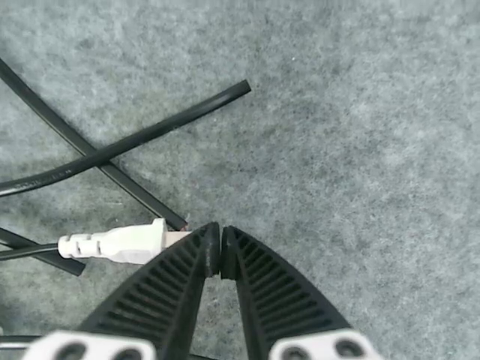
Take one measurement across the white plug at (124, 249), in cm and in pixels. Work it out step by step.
Physical size ≈ 1.3 cm
Edges: (120, 227), (127, 262)
Apparent size = sqrt((127 - 120)^2 + (262 - 227)^2) = 36 px
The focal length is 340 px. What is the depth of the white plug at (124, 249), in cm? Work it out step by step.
Distance from the camera = focal length * physical size / apparent size = 340 * 1.3 / 36 = 12.3 cm
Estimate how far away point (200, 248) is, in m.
0.111
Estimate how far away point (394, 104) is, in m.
0.148
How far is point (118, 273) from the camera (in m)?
0.141
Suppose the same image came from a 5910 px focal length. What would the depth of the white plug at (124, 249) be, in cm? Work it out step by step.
Distance from the camera = focal length * physical size / apparent size = 5910 * 1.3 / 36 = 213.4 cm
